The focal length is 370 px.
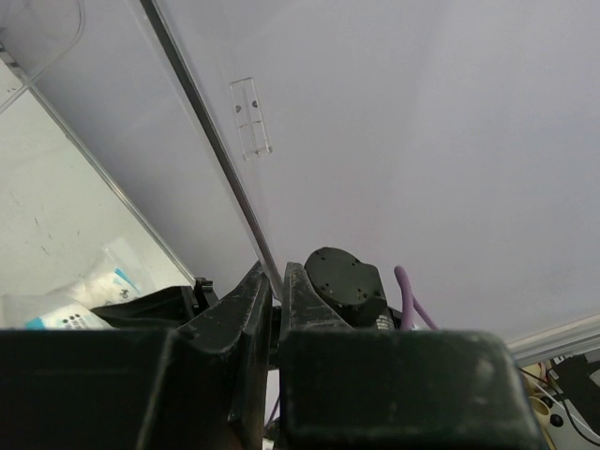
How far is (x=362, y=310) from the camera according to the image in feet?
0.938

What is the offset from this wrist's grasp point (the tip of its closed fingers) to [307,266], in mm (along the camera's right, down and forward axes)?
(16, 12, 132)

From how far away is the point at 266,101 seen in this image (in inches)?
24.53

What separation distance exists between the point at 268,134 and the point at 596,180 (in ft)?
1.854

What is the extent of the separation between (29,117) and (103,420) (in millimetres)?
696

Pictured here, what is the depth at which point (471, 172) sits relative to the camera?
2.089 feet

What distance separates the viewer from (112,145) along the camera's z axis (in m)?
0.688

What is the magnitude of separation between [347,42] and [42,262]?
53.9 centimetres

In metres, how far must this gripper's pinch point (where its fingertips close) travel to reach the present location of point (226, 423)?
0.086

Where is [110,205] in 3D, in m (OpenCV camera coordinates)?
(-0.317, -0.039, 0.634)

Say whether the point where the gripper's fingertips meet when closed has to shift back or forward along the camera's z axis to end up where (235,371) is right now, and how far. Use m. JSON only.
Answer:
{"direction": "back", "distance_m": 0.086}

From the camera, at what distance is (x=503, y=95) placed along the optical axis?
0.573 m

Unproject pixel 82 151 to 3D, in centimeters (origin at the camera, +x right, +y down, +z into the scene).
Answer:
(-37.1, -13.6, 64.4)

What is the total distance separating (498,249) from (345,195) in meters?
0.313

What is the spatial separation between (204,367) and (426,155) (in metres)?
0.650

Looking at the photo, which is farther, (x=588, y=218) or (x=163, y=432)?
(x=588, y=218)

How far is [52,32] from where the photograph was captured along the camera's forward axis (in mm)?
610

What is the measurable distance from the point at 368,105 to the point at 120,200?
18.38 inches

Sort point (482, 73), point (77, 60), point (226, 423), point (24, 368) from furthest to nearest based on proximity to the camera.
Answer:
point (77, 60), point (482, 73), point (226, 423), point (24, 368)

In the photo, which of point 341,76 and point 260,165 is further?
point 260,165

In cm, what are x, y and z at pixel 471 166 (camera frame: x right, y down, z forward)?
(30.7, -10.7, 63.1)

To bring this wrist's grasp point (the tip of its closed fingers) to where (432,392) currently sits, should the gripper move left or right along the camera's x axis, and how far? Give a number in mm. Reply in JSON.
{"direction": "right", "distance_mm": 17}

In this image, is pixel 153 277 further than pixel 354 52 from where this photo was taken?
Yes

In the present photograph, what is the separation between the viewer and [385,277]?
0.752 m

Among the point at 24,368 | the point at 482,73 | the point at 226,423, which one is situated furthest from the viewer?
the point at 482,73

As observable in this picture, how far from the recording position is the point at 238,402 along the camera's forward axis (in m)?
0.065

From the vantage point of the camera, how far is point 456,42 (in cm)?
54.8
